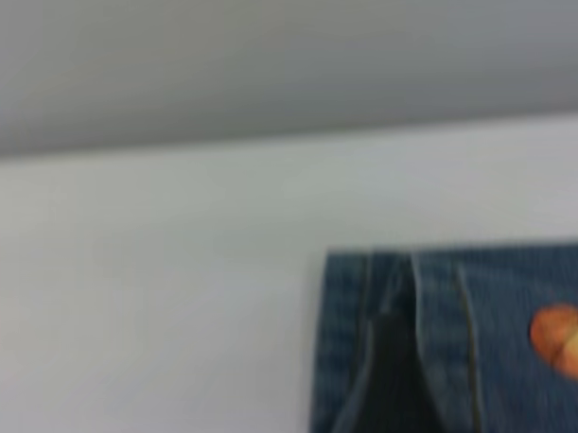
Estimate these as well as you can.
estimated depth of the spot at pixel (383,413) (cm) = 8.7
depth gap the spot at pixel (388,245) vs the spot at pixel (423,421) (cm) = 5.9
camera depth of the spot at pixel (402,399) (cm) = 9.1
